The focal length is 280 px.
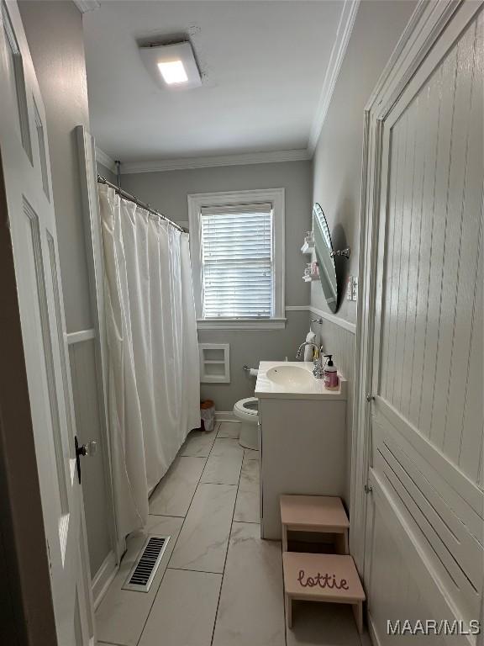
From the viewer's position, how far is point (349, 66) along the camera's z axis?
140 centimetres

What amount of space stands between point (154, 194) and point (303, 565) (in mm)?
3120

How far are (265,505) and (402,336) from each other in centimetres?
126

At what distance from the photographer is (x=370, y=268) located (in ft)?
3.62

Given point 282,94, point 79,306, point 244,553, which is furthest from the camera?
point 282,94

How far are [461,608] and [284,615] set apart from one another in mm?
961

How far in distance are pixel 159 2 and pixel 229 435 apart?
2.96 metres

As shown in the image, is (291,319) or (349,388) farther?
(291,319)

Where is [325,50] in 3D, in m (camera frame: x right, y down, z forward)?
(0.46, -1.50, 1.54)

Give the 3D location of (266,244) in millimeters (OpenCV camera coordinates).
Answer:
(253, -802, 2850)

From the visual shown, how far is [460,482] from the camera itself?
59cm

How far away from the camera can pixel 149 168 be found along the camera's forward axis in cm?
280

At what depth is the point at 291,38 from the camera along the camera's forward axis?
1.45 metres

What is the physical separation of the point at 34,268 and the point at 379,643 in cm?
168

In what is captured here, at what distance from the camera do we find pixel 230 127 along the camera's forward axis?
2.24 m

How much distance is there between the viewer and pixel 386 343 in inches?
39.8

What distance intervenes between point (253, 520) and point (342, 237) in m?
1.78

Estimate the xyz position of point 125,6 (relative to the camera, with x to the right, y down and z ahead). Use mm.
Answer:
(-528, -1436, 1267)

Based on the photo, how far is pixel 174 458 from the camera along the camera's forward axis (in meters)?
2.26

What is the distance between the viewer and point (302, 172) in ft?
8.76

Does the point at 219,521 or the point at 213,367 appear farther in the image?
the point at 213,367

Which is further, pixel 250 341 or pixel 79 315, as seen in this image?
pixel 250 341

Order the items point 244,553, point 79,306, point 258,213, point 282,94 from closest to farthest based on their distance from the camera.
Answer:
point 79,306 < point 244,553 < point 282,94 < point 258,213
